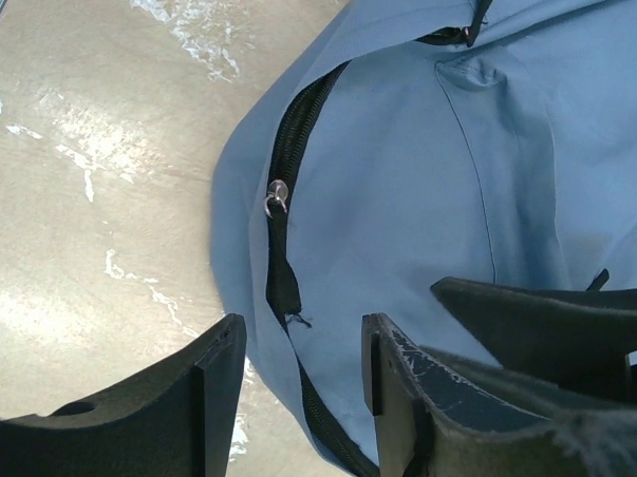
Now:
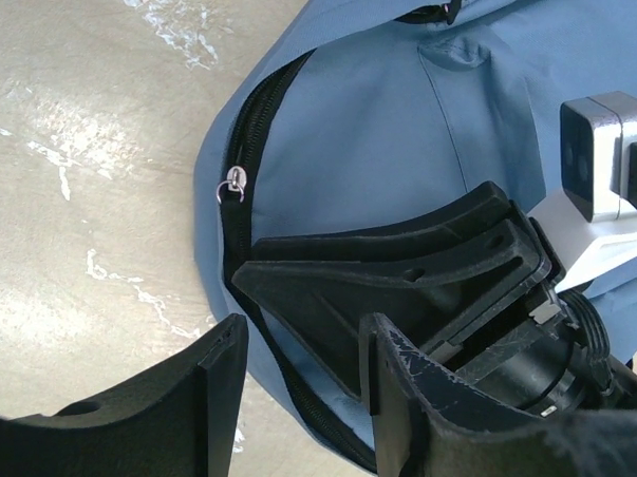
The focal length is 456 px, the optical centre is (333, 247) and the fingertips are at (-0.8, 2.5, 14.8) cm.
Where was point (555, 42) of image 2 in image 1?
[565, 66]
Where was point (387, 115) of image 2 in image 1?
[403, 131]
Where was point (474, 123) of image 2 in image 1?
[489, 141]
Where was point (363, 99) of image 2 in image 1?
[387, 115]
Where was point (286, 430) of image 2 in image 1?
[289, 433]
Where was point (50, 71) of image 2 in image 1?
[81, 79]
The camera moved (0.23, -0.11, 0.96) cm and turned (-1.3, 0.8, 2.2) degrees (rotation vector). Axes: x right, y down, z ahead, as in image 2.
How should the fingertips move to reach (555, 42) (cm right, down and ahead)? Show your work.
Match in image 1: (565, 66)
Lens distortion: small
Without the rotation = (565, 66) rotated by (1.3, -0.8, -2.2) degrees = (552, 46)
Disparity in y = 46 - 42 = 4 px, too small to triangulate
Depth ≈ 28.7 cm
Right of the camera ≈ 14.2 cm
Down from the camera ≈ -13.1 cm
Offset = (right, down, depth) - fingertips = (14.2, -13.1, 28.7) - (-0.8, 2.5, 14.8) = (15.0, -15.6, 13.9) cm
Would the fingertips close on that exact spot? no
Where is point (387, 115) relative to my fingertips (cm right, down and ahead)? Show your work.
Match in image 1: (403, 131)
Lens distortion: small
Without the rotation = (403, 131) rotated by (1.3, -0.8, -2.2) degrees = (392, 118)
Disparity in x = 392 - 387 = 5 px, too small to triangulate
Depth ≈ 27.0 cm
Right of the camera = (x - centre x) * depth / focal length = (387 - 333) * 27.0 / 456 = 3.2 cm
Down from the camera = (y - centre y) * depth / focal length = (115 - 247) * 27.0 / 456 = -7.8 cm
Offset = (right, down, depth) - fingertips = (3.2, -7.8, 27.0) - (-0.8, 2.5, 14.8) = (4.0, -10.3, 12.2) cm
Would the fingertips close on that exact spot? no
